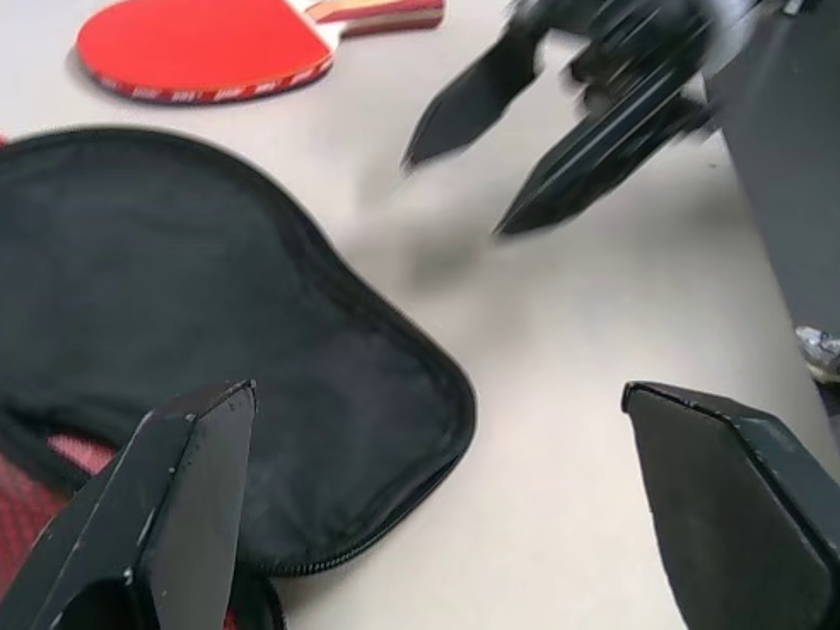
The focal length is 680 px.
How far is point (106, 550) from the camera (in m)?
0.061
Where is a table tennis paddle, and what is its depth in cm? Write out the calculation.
Pixel: (234, 40)
Endpoints: (77, 51), (428, 28)
Apparent size = √((428 − 77)² + (51 − 28)²) = 352 px
Real size ≈ 24.6 cm
Distance from the camera = focal length × real size ÷ apparent size = 680 × 24.6 ÷ 352 = 47.5 cm
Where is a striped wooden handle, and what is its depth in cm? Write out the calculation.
Pixel: (412, 9)
Endpoints: (318, 22), (445, 4)
Apparent size = √((445 − 318)² + (22 − 4)²) = 128 px
Real size ≈ 9.4 cm
Distance from the camera = focal length × real size ÷ apparent size = 680 × 9.4 ÷ 128 = 49.9 cm
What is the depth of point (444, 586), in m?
0.208
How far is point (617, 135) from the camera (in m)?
0.224
